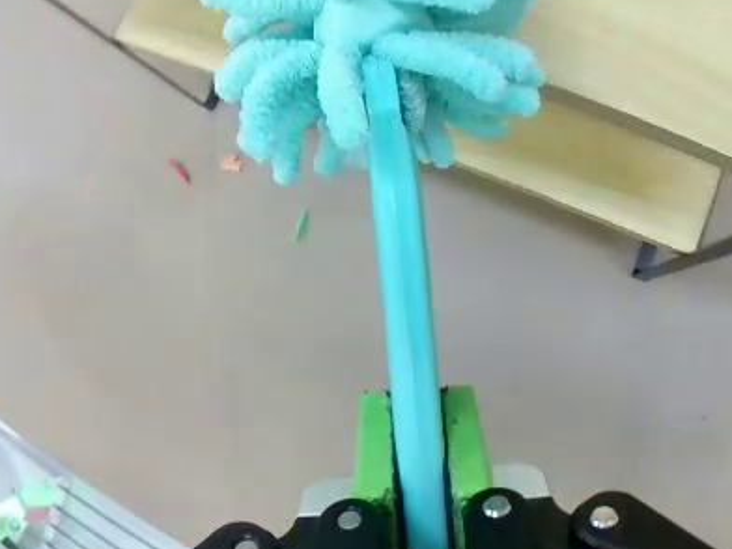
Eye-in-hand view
<question>is the spot at <195, 112> behind the spot at <398, 310> depth-wise
A) No
B) Yes</question>
<answer>B) Yes</answer>
<question>The spot at <140, 178> — depth?
A) 22.1 inches
B) 36.1 inches</question>
<answer>A) 22.1 inches</answer>
<question>Who is nearer to the camera, the spot at <719, 297> or the spot at <424, 473>?
A) the spot at <424, 473>
B) the spot at <719, 297></question>
<answer>A) the spot at <424, 473></answer>
<question>how about the spot at <581, 434>, is it farther than 10 inches from the camera
A) Yes
B) No</question>
<answer>A) Yes</answer>
<question>How far back from the lens is the spot at <299, 409>?
A) 20.6 inches
B) 35.7 inches</question>
<answer>A) 20.6 inches</answer>
<question>how far between the spot at <398, 310> and the spot at <299, 409>
A) 8.0 inches
B) 3.9 inches
C) 16.4 inches
D) 1.9 inches</question>
<answer>C) 16.4 inches</answer>
<question>Not the pixel distance, the real one: how far is the spot at <140, 178> from the spot at <581, 434>?
A) 9.4 inches
B) 16.3 inches
C) 28.2 inches</question>
<answer>B) 16.3 inches</answer>
